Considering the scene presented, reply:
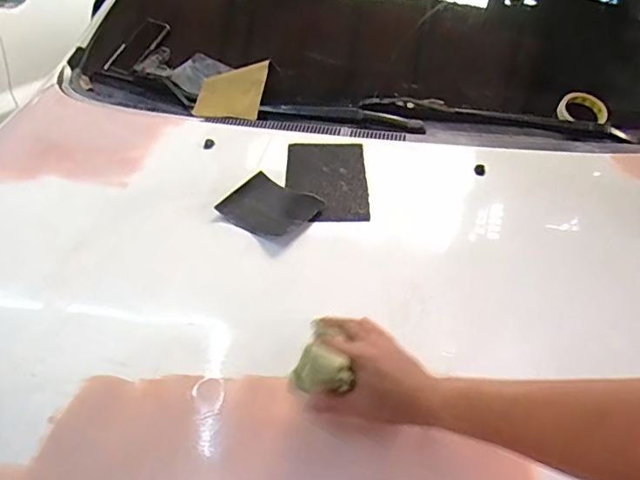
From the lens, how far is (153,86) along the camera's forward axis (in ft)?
3.91

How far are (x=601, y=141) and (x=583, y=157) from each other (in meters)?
0.06

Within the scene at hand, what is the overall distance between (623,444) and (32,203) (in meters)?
0.94

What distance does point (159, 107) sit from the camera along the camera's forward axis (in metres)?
1.16

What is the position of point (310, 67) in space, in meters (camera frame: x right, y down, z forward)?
(-0.026, -0.488, 1.440)

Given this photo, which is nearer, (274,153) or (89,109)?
(274,153)

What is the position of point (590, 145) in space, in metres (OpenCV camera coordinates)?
(0.537, -0.188, 1.012)

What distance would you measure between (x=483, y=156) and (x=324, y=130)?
0.33 metres

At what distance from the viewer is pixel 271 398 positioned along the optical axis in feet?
1.86

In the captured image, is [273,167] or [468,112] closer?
[273,167]

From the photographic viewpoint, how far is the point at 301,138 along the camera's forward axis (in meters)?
0.98

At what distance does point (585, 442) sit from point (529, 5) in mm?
2527

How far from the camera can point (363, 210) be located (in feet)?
2.75

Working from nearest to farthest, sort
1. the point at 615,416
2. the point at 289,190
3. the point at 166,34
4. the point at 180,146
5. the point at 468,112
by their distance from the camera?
the point at 615,416, the point at 289,190, the point at 180,146, the point at 468,112, the point at 166,34

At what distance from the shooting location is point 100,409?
22.55 inches

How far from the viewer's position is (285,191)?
86.4cm

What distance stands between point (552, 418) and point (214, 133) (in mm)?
787

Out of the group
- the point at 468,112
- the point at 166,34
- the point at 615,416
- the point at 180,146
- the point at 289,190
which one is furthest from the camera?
the point at 166,34

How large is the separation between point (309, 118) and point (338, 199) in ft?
0.93

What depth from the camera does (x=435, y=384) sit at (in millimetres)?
524

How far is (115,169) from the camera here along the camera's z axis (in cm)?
90.0

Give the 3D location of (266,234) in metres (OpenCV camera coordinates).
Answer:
(-0.081, -0.009, 0.769)

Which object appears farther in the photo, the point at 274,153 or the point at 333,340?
the point at 274,153
